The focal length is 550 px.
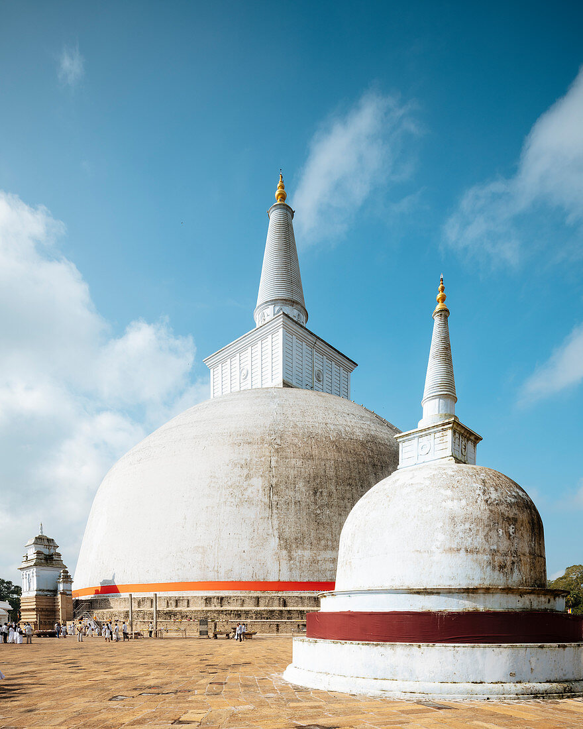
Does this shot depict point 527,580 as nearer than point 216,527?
Yes

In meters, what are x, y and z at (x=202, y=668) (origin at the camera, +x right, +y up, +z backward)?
(-1.85, -6.31, -11.36)

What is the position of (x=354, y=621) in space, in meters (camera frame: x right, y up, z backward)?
(1.07, -4.33, -9.22)

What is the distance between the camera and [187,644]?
57.6ft

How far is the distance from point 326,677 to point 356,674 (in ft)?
1.67

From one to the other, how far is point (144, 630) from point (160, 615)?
1117 millimetres

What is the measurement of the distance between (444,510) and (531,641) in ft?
7.68

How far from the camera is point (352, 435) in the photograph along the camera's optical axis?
25312 mm

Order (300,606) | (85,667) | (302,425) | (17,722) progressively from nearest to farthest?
(17,722), (85,667), (300,606), (302,425)

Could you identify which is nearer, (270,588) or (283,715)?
(283,715)

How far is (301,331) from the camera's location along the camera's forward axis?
106 ft

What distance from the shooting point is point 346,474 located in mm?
23594

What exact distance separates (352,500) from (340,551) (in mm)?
11817

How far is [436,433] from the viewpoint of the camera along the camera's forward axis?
1301cm

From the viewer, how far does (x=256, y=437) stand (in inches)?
942

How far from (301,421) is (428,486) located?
1480 cm

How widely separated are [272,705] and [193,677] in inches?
128

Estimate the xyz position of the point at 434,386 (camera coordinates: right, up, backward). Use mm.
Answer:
(3925, -610, -15031)

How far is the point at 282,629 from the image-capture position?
803 inches

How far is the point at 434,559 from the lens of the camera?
9.42 meters

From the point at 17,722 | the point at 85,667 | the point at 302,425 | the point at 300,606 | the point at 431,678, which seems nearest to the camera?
the point at 17,722

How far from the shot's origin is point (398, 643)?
847 centimetres
